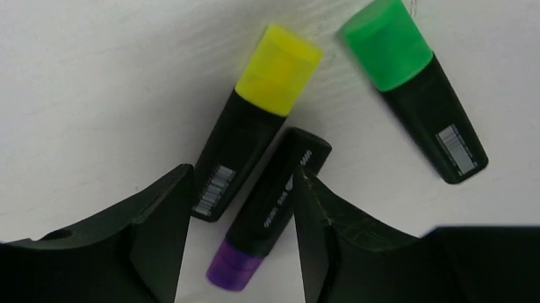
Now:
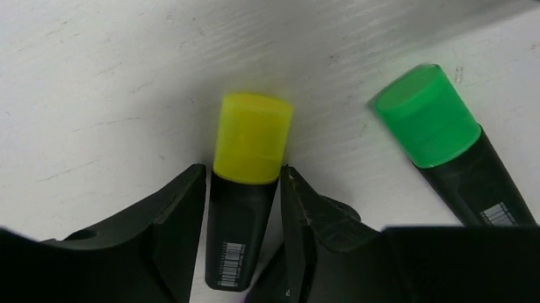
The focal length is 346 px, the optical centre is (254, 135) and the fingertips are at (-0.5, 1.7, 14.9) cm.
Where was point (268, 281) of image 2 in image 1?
[249, 212]
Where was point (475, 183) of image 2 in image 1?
[429, 104]
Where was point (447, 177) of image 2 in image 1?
[405, 100]
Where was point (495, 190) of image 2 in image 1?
[446, 111]
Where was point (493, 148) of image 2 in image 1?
[443, 71]
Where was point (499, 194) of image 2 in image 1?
[449, 115]
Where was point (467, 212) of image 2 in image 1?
[425, 136]
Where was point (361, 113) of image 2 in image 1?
[330, 44]
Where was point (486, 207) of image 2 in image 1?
[440, 129]
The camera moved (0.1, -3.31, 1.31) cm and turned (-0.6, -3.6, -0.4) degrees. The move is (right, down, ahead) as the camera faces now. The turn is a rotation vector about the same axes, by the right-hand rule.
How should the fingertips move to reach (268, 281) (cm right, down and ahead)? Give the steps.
Same point in image 1: (249, 212)
Lens distortion: small
Corrected for the turn = (249, 212) rotated by (0.6, 3.6, 0.4) degrees = (270, 208)
Parallax in y = 208 - 281 = -73 px
Pixels from centre = 208 - 135 = 73 px
Depth = (focal length * move down - pixels from centre * move ahead) / parallax = (346 * (-3.31) - 73 * 1.31) / (-73) = (-1145.26 - 95.63) / (-73) = -1240.89 / (-73) = 17.0 cm
Right of the camera = (x - centre x) * depth / focal length = (268 - 254) * 17.0 / 346 = 0.7 cm
Down from the camera = (y - centre y) * depth / focal length = (281 - 135) * 17.0 / 346 = 7.2 cm
Offset = (right, down, depth) - fingertips = (0.7, 7.2, 17.0) - (-0.5, 1.7, 14.9) = (1.2, 5.5, 2.1) cm
Between the fingers? no
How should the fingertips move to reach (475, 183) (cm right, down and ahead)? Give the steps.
Same point in image 1: (429, 104)
Lens distortion: small
Corrected for the turn = (429, 104) rotated by (0.6, 3.6, 0.4) degrees = (458, 101)
Parallax in y = 101 - 183 = -82 px
Pixels from centre = 101 - 135 = -34 px
Depth = (focal length * move down - pixels from centre * move ahead) / parallax = (346 * (-3.31) - (-34) * 1.31) / (-82) = (-1145.26 - (-44.54)) / (-82) = -1100.72 / (-82) = 13.4 cm
Right of the camera: about 8.7 cm
Down from the camera: about 1.9 cm
Offset = (right, down, depth) - fingertips = (8.7, 1.9, 13.4) - (-0.5, 1.7, 14.9) = (9.2, 0.2, -1.5) cm
Between the fingers? no
